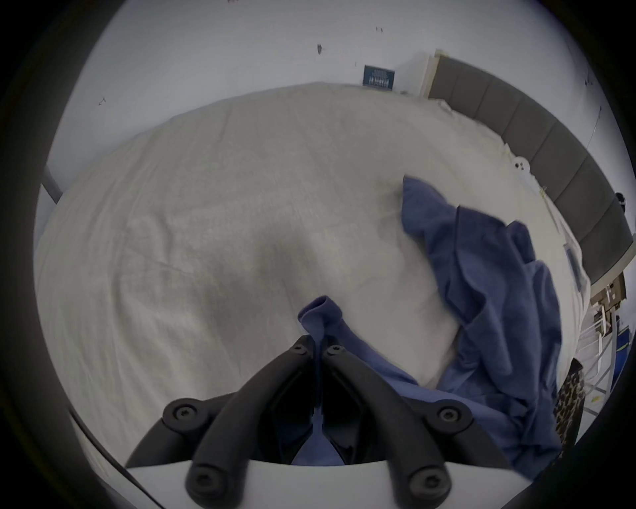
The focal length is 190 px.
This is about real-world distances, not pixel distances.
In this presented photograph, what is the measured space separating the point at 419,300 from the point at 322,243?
0.323ft

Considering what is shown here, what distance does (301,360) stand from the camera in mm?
80

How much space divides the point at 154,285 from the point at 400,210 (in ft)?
0.864

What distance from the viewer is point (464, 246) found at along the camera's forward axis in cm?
13.3

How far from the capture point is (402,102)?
47.1 centimetres

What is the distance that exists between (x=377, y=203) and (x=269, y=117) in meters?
0.310

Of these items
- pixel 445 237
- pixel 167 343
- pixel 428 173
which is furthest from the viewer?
pixel 428 173

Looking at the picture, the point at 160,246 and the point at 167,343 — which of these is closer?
the point at 167,343

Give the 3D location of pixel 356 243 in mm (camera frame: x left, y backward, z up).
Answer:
(-34, -167, 11)

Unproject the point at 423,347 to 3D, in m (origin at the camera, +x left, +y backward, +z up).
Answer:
(-0.085, -0.125, -0.075)

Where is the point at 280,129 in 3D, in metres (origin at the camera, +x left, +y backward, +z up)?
(0.067, -0.279, 0.221)

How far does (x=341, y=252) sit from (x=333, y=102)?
1.502 ft

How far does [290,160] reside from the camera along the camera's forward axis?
8.86 inches

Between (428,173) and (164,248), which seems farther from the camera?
(428,173)

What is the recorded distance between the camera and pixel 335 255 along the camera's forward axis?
0.523 ft

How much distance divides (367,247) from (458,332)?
0.118 m

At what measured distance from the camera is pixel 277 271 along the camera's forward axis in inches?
5.86

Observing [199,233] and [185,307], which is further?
[199,233]

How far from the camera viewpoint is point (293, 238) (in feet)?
0.540

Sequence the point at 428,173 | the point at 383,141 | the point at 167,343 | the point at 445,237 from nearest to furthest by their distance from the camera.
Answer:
the point at 167,343 → the point at 445,237 → the point at 428,173 → the point at 383,141

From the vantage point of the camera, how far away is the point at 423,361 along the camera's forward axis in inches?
4.70

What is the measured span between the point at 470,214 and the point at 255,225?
0.198 meters

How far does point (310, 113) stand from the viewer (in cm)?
32.9
